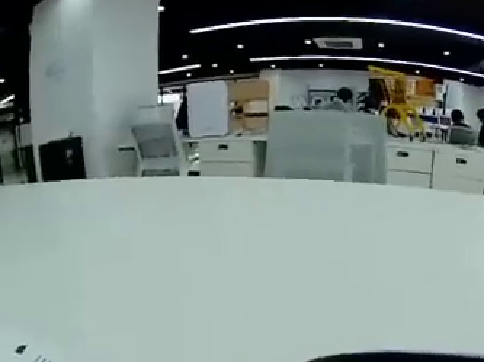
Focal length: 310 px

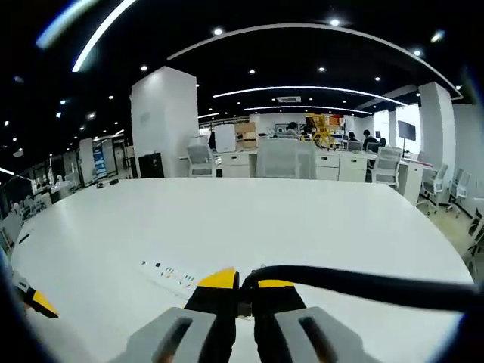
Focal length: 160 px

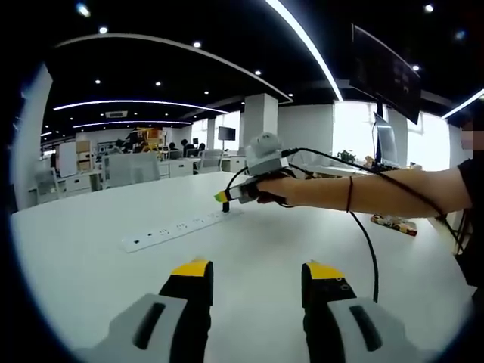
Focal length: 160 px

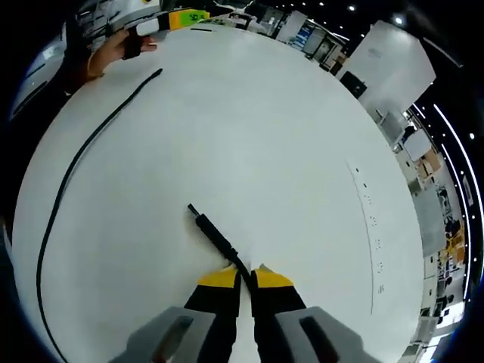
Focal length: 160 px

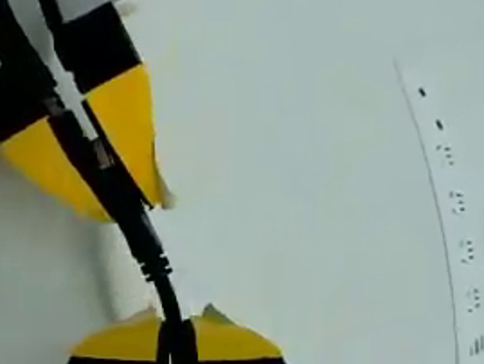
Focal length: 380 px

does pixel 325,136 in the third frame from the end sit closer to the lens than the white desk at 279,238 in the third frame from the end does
No

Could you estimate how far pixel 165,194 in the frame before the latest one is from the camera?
Pixel 165,194 in the frame before the latest one sits 13 centimetres from the camera.

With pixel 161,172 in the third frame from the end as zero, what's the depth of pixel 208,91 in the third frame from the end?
The depth of pixel 208,91 in the third frame from the end minus the depth of pixel 161,172 in the third frame from the end comes out to 213 centimetres.

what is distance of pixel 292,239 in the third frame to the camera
From the lens, pixel 292,239 in the third frame is about 28 centimetres away.

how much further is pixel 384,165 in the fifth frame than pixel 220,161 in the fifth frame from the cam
From the camera, pixel 384,165 in the fifth frame is more distant than pixel 220,161 in the fifth frame by 6 centimetres.

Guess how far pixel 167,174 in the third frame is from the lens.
Pixel 167,174 in the third frame sits 198 centimetres from the camera.

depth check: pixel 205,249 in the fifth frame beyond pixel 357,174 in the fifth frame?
No

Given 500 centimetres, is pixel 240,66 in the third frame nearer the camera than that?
Yes

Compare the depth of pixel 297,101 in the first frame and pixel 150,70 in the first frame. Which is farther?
Between pixel 297,101 in the first frame and pixel 150,70 in the first frame, the one lying at greater depth is pixel 297,101 in the first frame.

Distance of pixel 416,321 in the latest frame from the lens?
The depth of pixel 416,321 in the latest frame is 23 centimetres.

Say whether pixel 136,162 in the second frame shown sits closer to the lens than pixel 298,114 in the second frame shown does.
Yes

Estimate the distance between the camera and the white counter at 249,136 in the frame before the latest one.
Along the camera's viewing axis, the white counter at 249,136 in the frame before the latest one is 19 centimetres out.

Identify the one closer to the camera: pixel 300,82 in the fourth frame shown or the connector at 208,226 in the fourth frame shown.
Looking at pixel 300,82 in the fourth frame shown and the connector at 208,226 in the fourth frame shown, what sits nearer the lens is the connector at 208,226 in the fourth frame shown.

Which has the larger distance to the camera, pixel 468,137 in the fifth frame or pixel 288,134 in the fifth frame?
Seen from the camera, of pixel 468,137 in the fifth frame and pixel 288,134 in the fifth frame the further one is pixel 468,137 in the fifth frame.

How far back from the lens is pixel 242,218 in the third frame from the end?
Pixel 242,218 in the third frame from the end has a depth from the camera of 36 centimetres.

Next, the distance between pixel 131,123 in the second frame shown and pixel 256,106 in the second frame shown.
Straight-line distance, pixel 131,123 in the second frame shown to pixel 256,106 in the second frame shown: 368 centimetres.

